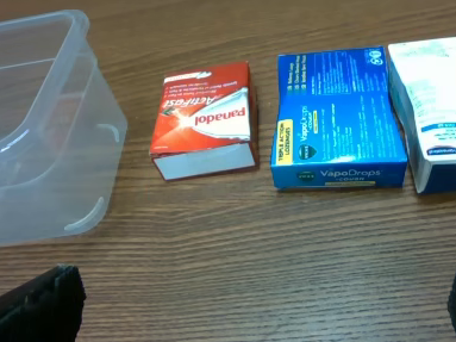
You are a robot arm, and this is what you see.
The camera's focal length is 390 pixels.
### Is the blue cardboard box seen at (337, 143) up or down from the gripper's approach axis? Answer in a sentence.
In gripper coordinates, the vertical direction toward the blue cardboard box seen at (337, 143) is down.

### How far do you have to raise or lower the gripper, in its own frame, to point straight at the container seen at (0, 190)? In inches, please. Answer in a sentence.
The TCP, moving up or down in the end effector's frame to center on the container seen at (0, 190), needs to go 1.6 inches down.

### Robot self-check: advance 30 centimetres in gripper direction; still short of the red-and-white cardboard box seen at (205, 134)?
no

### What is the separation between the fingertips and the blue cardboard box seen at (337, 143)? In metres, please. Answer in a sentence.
The straight-line distance between the gripper tips and the blue cardboard box seen at (337, 143) is 0.157 metres.

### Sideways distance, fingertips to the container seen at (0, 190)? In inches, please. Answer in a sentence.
The horizontal offset in the image from the tool tip to the container seen at (0, 190) is 5.7 inches to the left.

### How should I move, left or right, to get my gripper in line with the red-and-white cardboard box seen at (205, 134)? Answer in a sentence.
Relative to my fingers, the red-and-white cardboard box seen at (205, 134) is on my left.

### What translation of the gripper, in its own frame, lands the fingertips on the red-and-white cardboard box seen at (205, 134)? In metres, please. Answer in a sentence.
The fingertips will meet the red-and-white cardboard box seen at (205, 134) after a gripper-frame move of 0.039 metres to the left, 0.032 metres down and 0.174 metres forward.

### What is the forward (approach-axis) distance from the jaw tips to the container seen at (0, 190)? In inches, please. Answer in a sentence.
The gripper's remaining advance to be level with the container seen at (0, 190) is 4.4 inches.

